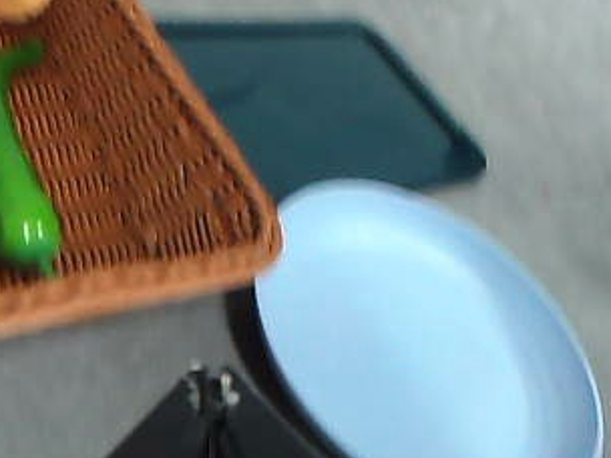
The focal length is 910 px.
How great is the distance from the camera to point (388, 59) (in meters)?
0.678

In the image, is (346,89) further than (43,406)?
Yes

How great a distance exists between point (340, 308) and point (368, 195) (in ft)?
0.250

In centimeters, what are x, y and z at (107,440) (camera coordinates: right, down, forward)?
(-8.0, 8.6, 36.7)

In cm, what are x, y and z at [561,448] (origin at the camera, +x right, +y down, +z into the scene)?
(12.9, 11.1, 48.2)

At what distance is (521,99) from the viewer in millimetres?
749

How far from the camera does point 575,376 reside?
1.690 feet

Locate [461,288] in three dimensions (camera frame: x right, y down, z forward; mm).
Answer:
(90, 34, 544)

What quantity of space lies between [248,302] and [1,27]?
0.658ft

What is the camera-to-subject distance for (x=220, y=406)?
116mm

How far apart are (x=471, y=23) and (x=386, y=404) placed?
1.459ft

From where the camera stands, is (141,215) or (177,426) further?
(141,215)

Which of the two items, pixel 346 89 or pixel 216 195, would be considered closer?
pixel 216 195

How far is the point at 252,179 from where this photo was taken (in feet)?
1.360

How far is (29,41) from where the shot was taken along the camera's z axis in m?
0.478

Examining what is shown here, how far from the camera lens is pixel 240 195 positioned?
411mm

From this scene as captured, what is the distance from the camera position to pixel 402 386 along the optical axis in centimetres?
46.9

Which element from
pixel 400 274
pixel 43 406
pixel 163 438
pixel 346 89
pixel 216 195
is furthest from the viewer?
pixel 346 89

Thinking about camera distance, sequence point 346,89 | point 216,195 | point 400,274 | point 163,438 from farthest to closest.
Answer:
point 346,89
point 400,274
point 216,195
point 163,438

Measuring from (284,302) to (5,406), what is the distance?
15.8cm

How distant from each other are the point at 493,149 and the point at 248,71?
198 millimetres

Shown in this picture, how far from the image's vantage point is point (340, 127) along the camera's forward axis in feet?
1.939

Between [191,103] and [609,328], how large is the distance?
12.63 inches
